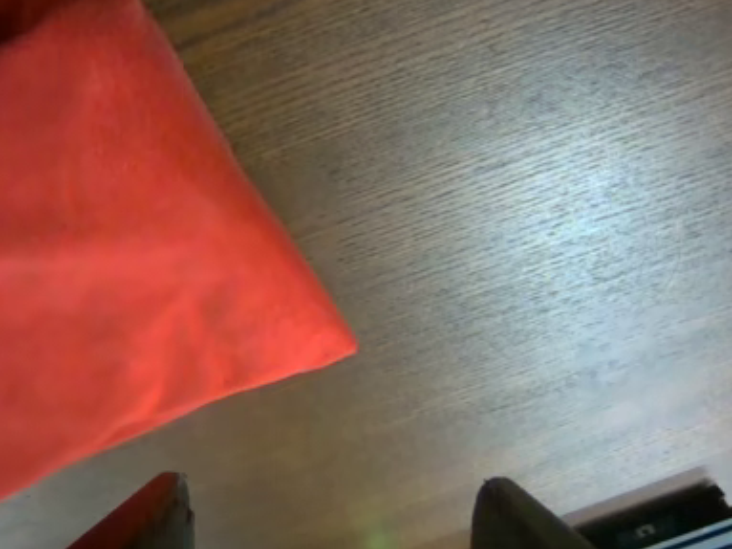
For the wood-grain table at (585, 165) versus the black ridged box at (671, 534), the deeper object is the black ridged box.
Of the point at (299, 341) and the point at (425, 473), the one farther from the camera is the point at (425, 473).
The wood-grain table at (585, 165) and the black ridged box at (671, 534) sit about 0.238 meters from each other.
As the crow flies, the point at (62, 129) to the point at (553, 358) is 0.224 meters.
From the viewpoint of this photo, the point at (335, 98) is 0.203 meters away.
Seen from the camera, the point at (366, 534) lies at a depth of 0.326 meters.
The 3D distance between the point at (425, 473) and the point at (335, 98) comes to 0.193 meters.
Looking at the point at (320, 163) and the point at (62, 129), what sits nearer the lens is the point at (62, 129).
